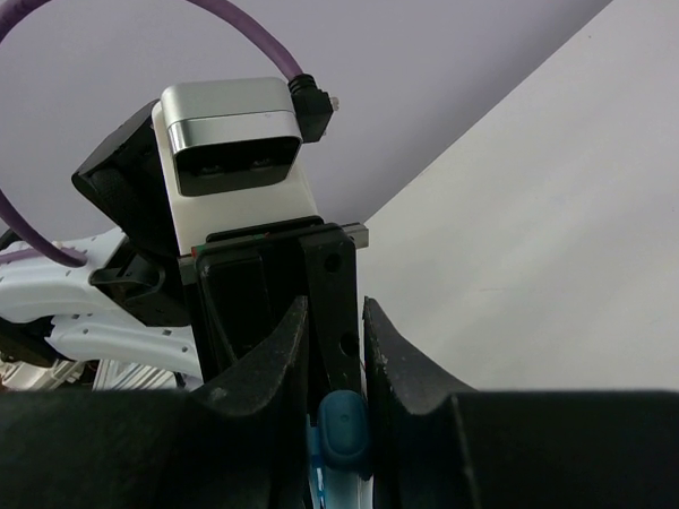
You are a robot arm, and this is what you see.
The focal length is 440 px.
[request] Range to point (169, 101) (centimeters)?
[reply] Depth: 13.6 centimeters.
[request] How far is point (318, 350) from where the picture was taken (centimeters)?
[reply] Estimated at 17.2 centimeters.
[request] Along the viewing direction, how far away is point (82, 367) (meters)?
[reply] Roughly 1.119 meters.
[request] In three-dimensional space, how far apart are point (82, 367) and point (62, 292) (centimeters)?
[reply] They're about 92.8 centimeters apart.
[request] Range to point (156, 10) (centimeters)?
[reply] Approximately 53.7 centimeters.
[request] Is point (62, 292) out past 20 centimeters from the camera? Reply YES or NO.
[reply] YES.
